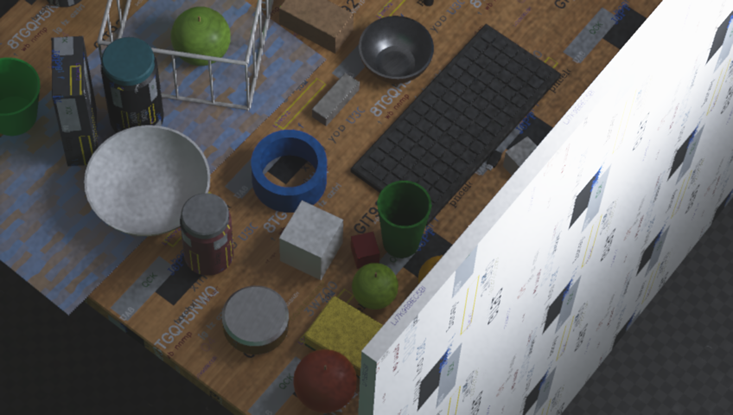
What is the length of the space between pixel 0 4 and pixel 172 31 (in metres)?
1.050

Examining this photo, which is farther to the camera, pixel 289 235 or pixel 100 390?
pixel 100 390

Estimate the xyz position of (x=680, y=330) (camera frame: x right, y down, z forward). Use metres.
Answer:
(0.535, 0.210, 3.334)

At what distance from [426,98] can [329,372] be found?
1.483ft

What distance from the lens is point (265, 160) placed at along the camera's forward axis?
2.612m

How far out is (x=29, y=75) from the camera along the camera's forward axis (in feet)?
8.579

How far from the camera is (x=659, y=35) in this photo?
2.201 metres

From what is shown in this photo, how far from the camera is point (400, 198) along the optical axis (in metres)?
2.530

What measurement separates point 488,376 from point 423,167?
295mm

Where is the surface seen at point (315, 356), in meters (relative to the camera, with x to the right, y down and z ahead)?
(-0.063, 0.185, 2.422)

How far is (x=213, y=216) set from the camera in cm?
245.6

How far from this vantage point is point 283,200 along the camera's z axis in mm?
2563

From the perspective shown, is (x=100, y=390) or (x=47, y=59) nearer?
(x=47, y=59)

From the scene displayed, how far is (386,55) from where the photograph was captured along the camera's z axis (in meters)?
2.710

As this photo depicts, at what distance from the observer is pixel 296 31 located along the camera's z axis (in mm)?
2725

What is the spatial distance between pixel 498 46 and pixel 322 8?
0.814 feet

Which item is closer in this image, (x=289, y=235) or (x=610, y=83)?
(x=610, y=83)
